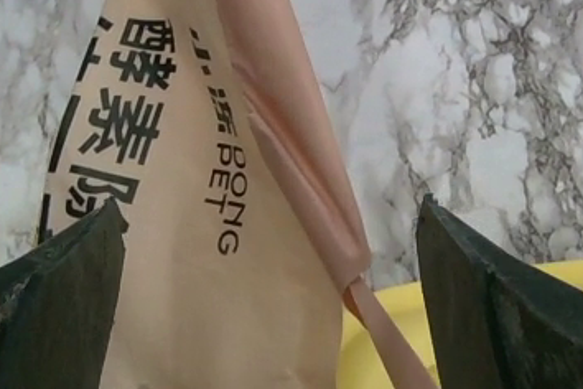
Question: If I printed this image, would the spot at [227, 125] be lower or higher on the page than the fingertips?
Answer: higher

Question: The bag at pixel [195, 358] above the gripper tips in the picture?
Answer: no

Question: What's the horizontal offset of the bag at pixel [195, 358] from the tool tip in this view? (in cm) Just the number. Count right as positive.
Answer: -2.5

